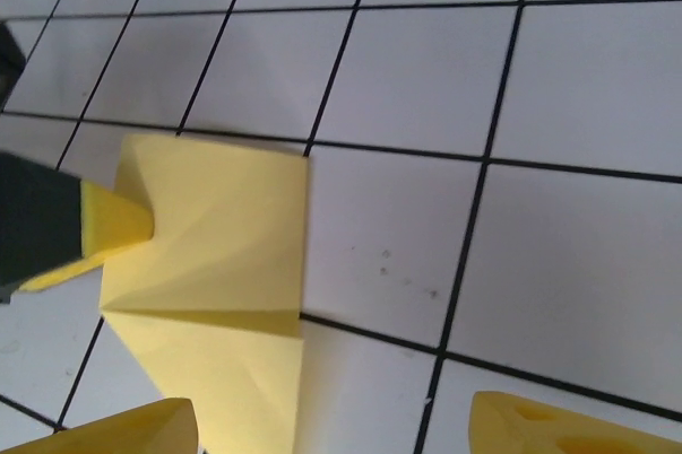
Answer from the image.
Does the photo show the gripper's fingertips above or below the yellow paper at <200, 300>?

Below

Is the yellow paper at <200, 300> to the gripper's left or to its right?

Left

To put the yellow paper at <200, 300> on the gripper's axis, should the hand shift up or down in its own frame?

Down

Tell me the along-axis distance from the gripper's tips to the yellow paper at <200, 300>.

13.1 cm

